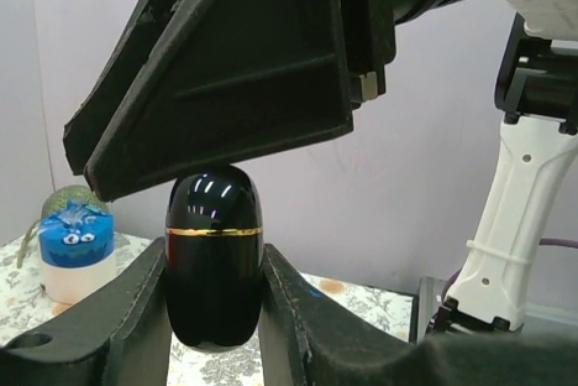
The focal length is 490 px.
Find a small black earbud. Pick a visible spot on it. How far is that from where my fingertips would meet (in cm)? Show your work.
Where the fingertips would meet: at (215, 251), depth ≈ 14.9 cm
Small black earbud: at (214, 215), depth ≈ 10.3 cm
Forward = object depth - fingertip depth = 10.3 - 14.9 = -4.6 cm
Right of the fingertips ≈ 0.0 cm
Down from the fingertips ≈ -1.3 cm
Straight-line distance = √(forward² + right² + down²) = √((-4.6)² + 0.0² + (-1.3)²) = 4.8 cm
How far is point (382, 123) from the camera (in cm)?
72.9
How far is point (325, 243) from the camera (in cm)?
83.5
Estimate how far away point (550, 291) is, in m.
0.73
